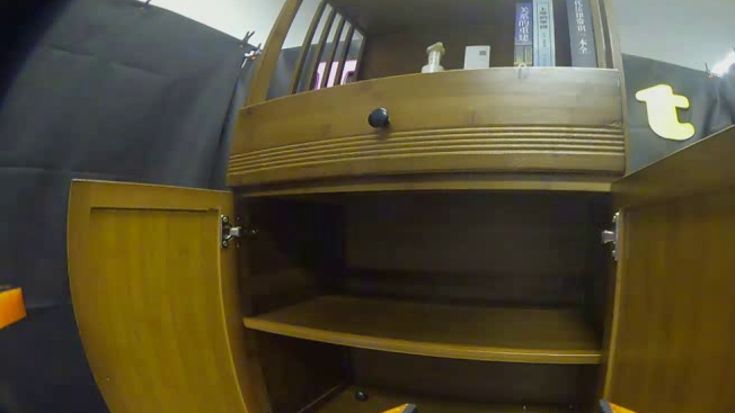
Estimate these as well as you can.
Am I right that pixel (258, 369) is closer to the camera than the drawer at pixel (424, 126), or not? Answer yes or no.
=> no
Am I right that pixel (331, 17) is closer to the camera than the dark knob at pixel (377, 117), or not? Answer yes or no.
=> no
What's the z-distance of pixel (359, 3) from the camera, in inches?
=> From the viewpoint of this photo, pixel (359, 3) is 31.8 in away.
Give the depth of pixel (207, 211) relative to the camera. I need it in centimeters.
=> Pixel (207, 211) appears at a camera distance of 52.1 cm.
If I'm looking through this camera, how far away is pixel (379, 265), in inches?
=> From the lens, pixel (379, 265) is about 33.5 in away.
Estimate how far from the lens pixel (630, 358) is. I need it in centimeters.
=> In this image, the depth of pixel (630, 358) is roughly 23.6 cm.
